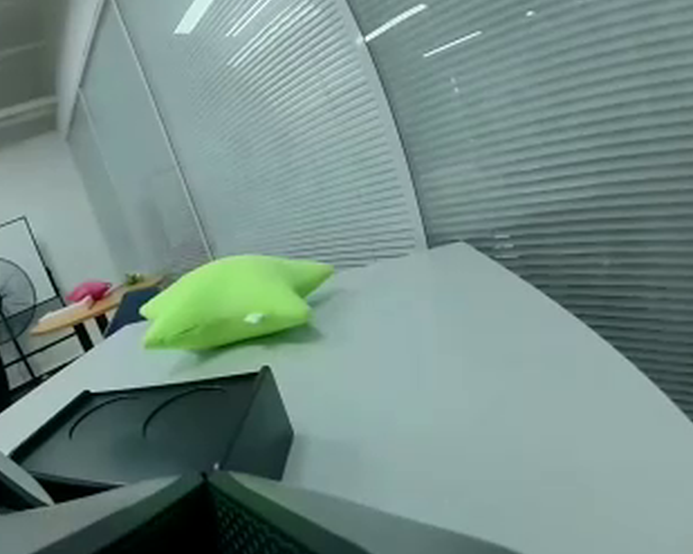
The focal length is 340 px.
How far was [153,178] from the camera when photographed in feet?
5.49

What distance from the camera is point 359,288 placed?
69.6cm

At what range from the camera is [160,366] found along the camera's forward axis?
0.53 meters

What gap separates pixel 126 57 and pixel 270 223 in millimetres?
1267

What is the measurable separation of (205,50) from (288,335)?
1138mm

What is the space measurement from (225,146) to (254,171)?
0.599ft

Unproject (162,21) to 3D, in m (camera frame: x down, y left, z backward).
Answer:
(-1.113, 0.665, -1.119)

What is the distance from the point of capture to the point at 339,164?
969 millimetres

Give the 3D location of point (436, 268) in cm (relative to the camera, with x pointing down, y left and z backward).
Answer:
(-1.8, -17.5, -69.9)

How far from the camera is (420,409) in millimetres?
311

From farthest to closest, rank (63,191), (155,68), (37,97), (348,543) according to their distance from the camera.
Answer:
(63,191)
(37,97)
(155,68)
(348,543)

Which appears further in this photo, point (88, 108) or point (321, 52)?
point (88, 108)

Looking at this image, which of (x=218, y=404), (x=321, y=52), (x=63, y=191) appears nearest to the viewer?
(x=218, y=404)

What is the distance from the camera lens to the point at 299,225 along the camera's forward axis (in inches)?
45.44

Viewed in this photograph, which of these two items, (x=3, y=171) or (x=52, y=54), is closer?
(x=52, y=54)

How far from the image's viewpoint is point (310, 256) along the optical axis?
3.863ft

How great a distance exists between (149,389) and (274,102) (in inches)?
38.29

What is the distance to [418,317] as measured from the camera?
505mm

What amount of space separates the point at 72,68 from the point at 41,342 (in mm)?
2496

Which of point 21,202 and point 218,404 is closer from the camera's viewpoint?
point 218,404

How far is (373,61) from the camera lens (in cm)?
79.0

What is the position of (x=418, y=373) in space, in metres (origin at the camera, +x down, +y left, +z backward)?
(0.100, -0.079, -0.369)

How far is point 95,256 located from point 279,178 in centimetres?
286.0
